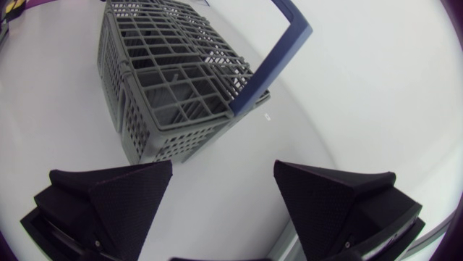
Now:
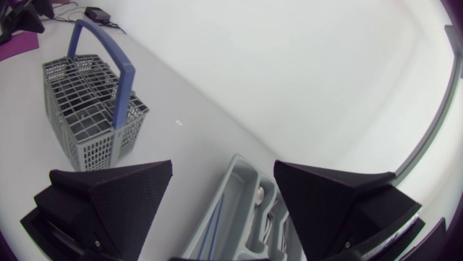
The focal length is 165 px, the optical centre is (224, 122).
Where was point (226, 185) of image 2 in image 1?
hidden
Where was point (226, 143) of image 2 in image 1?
[307, 154]
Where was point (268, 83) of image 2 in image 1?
[359, 100]
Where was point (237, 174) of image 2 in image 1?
hidden
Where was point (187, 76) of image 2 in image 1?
hidden
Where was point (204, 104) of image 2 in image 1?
[290, 103]
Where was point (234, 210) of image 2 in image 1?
hidden
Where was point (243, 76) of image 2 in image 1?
[336, 85]
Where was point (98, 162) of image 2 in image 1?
[178, 158]
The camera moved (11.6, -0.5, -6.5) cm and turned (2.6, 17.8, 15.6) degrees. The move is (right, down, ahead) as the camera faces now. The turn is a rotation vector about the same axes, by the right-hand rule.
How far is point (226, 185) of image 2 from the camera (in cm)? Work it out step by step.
Match in image 1: hidden, so can't triangulate
Depth by eye: about 40.5 cm
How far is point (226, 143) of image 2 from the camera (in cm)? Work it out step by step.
Match in image 1: (307, 154)
Lens distortion: too large to triangulate
Depth by eye: about 55.5 cm
